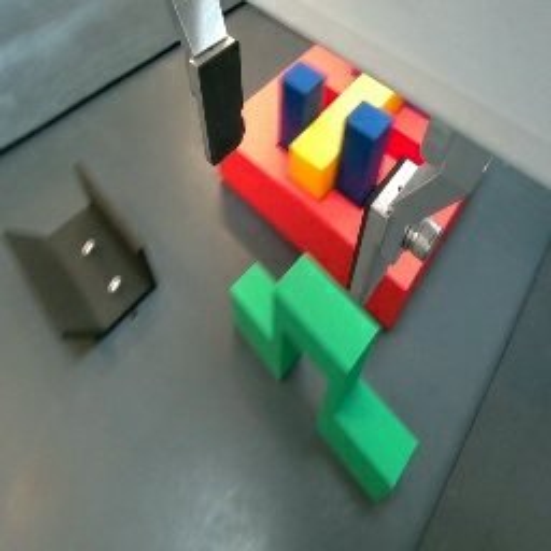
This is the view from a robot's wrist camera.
Tell me how far into the scene pixel (29,338) sits, measured from the camera. In centimetres, please. Round it. Digits only.
Answer: 31
Checking: how far is pixel (69,216) from my camera right now? In centimetres, please. Round it. Digits only.
Answer: 38
does pixel (252,453) exceed 50 cm in distance from the camera
Answer yes or no.
Answer: No
I'd like to know the distance between pixel (29,338) and pixel (156,18). In centimetres, please. Round it. Digits only.
Answer: 40
Please give distance of pixel (252,453) from pixel (293,485). In centimetres, please. Round it. Digits only.
Answer: 4
